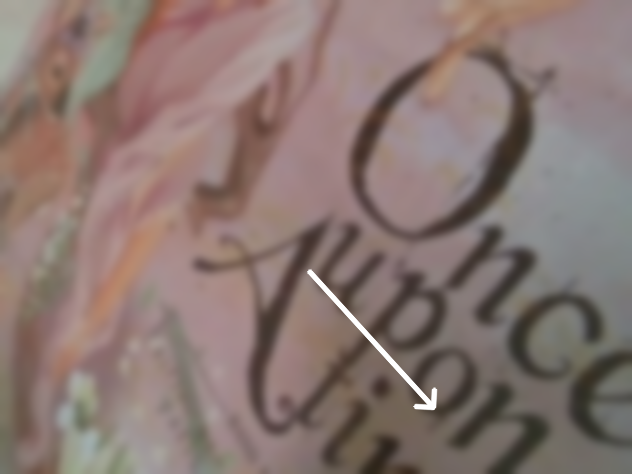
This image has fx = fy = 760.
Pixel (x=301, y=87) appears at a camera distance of 11.8 cm.
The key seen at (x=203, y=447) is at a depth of 11.4 cm.
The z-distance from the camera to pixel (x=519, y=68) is 9.5 cm.
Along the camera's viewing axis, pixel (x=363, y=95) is 10.9 cm out.
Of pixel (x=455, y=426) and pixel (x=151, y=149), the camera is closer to pixel (x=455, y=426).
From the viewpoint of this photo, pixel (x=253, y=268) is 11.5 cm away.
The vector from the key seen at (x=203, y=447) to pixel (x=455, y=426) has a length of 4.3 cm.
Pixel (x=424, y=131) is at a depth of 10.1 cm.
